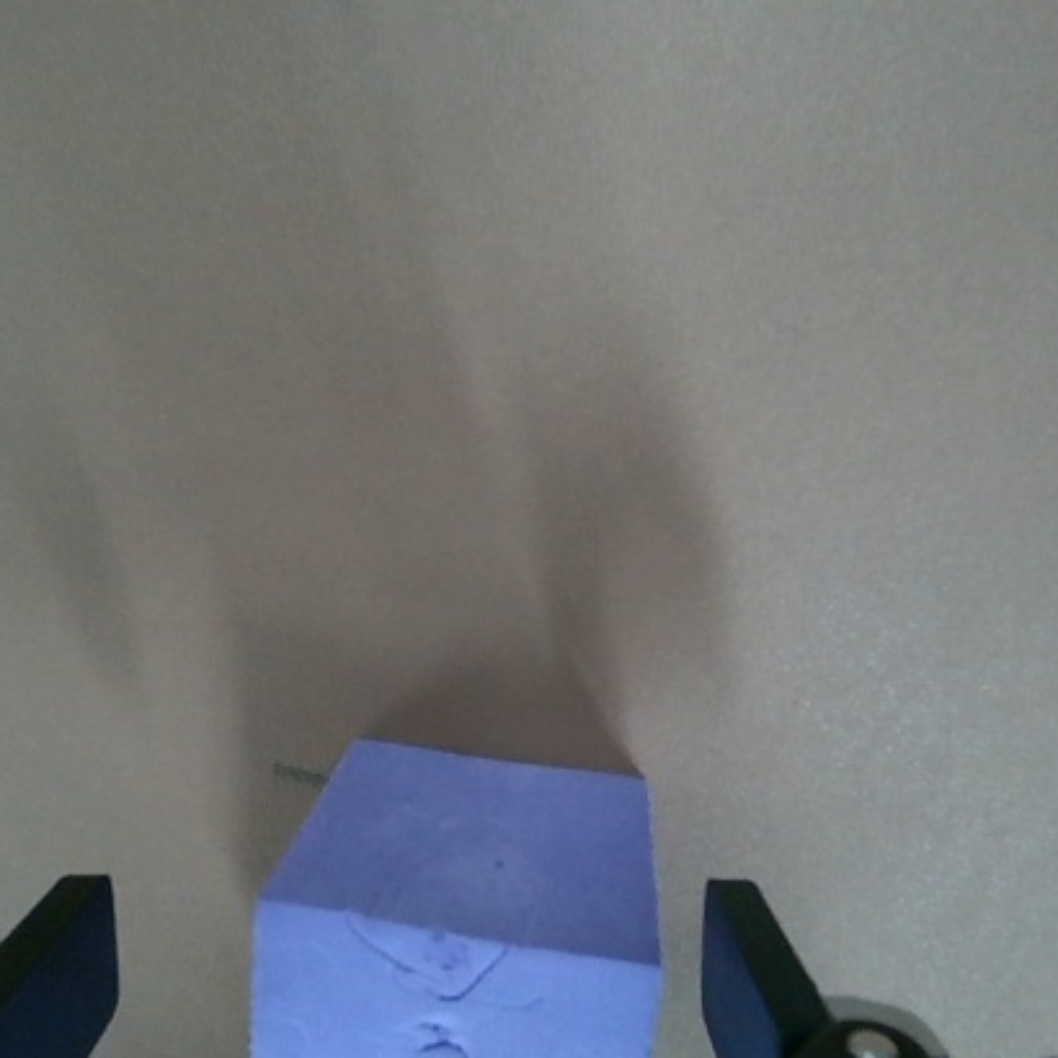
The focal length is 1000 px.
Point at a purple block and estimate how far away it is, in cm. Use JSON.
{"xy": [455, 948], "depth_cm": 14.3}
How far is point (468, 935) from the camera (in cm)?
14.3
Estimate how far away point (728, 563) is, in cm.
18.4
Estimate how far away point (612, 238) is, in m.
0.175
